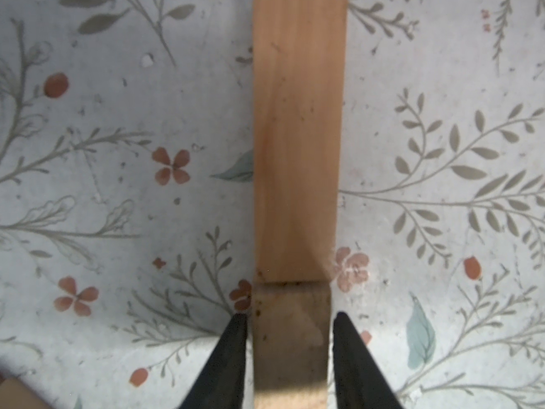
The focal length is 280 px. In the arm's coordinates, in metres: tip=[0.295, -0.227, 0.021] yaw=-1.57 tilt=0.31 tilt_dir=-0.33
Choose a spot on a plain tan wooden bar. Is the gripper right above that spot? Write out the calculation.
Plain tan wooden bar: at (290, 356)
Going straight down, the gripper lands at: (288, 326)
Gap right in the picture ≈ -0.001 m
Gap up in the picture ≈ -0.001 m
Picture right, in the arm's axes = (cos(yaw), sin(yaw)) = (cos(-1.57), sin(-1.57)) = (0.001, -1.000)
Picture up, in the arm's axes = (-sin(yaw), cos(yaw)) = (1.000, 0.001)
Move = gap right × picture right + gap up × picture up = -0.001 × (0.001, -1.000) + (-0.001) × (1.000, 0.001) = (-0.001, 0.001) m
Target = tip + move = (0.295, -0.227) + (-0.001, 0.001) = (0.294, -0.226) m
Length of the move = √((-0.001)² + 0.001²) = 0.001 m
Lined up (within 0.02 m)? 0.001 < 0.02, so yes
